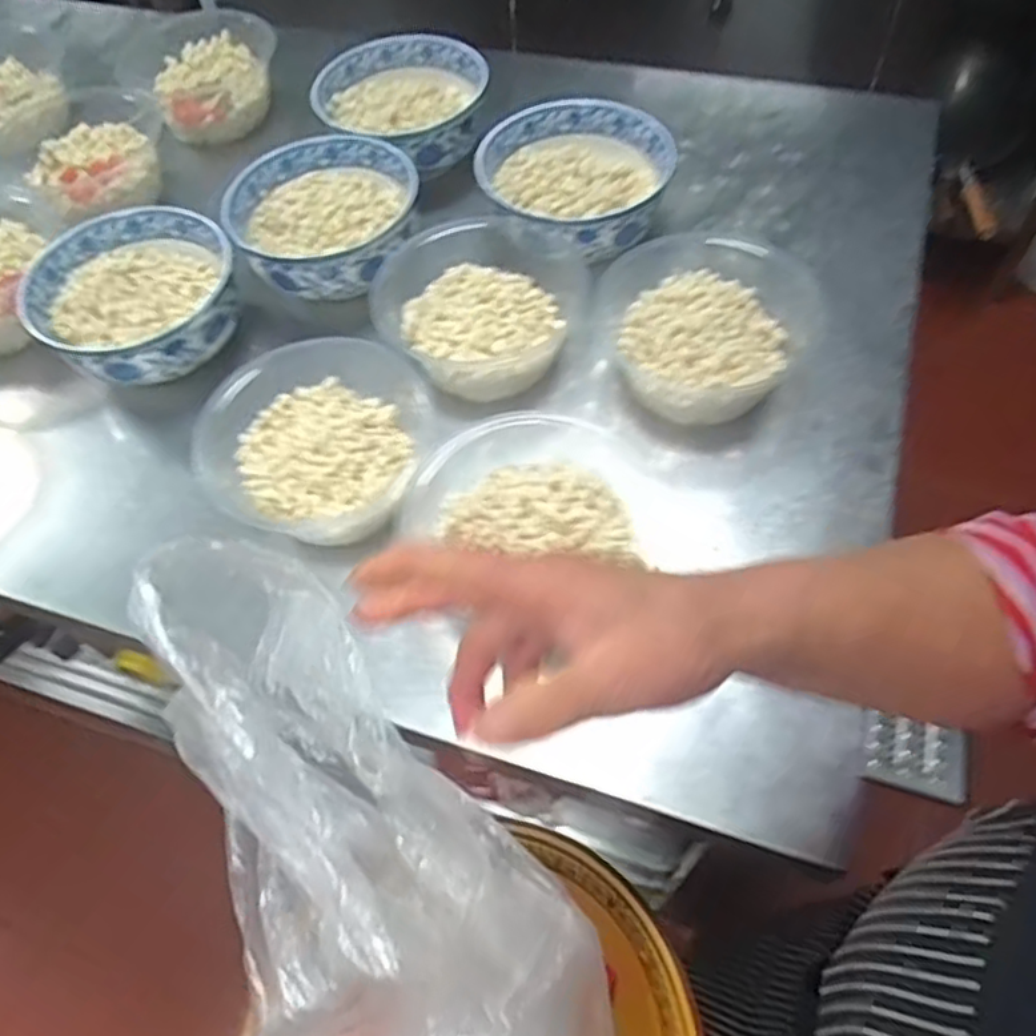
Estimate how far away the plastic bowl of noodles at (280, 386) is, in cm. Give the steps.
Edge pixels: (191, 440), (432, 440)
True size ≈ 18.3 cm
Apparent size = 432 - 191 = 241 px
Focal length ≈ 800 px
Distance = focal length × true size / apparent size = 800 × 18.3 / 241 = 60.7 cm
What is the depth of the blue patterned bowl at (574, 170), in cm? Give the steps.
Edge pixels: (488, 131), (649, 230)
True size ≈ 17.4 cm
Apparent size = √((649 - 488)² + (230 - 131)²) = 189 px
Distance = focal length × true size / apparent size = 800 × 17.4 / 189 = 73.7 cm
